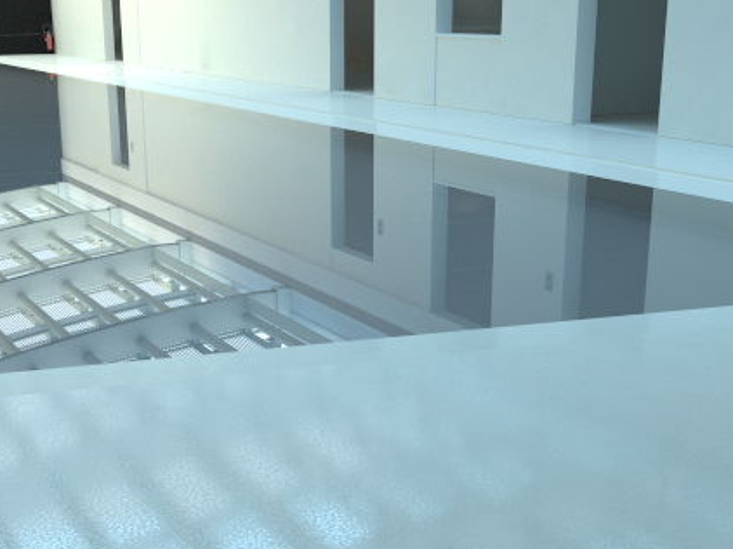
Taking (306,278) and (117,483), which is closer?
(117,483)

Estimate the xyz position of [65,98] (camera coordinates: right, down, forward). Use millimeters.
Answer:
(-4705, -2664, 24809)

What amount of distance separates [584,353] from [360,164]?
8.21 m

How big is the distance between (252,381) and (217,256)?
3411 mm

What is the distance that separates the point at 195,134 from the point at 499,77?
158 inches

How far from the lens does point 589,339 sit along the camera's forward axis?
6684 millimetres

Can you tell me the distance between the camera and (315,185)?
1288 cm

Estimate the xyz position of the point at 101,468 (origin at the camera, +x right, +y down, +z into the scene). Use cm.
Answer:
(-84, 60, 480)

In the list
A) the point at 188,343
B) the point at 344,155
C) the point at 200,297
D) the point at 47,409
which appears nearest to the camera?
the point at 47,409

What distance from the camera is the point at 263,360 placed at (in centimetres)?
646

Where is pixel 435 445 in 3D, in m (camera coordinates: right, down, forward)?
(0.23, 0.55, 5.05)

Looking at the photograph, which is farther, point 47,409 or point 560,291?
point 560,291

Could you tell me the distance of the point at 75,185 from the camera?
514 inches

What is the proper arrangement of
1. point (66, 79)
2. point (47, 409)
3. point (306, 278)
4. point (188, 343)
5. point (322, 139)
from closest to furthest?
1. point (47, 409)
2. point (188, 343)
3. point (306, 278)
4. point (322, 139)
5. point (66, 79)

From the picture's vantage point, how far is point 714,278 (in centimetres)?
841

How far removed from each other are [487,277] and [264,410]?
3.20 meters

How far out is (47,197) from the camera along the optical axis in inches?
483

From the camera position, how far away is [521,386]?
5.85 meters

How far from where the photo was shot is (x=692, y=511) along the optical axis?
4.36 metres

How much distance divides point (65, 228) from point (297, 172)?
3.61 m

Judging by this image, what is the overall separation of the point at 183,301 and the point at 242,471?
10.5 ft

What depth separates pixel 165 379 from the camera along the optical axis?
20.0ft

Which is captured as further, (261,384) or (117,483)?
(261,384)
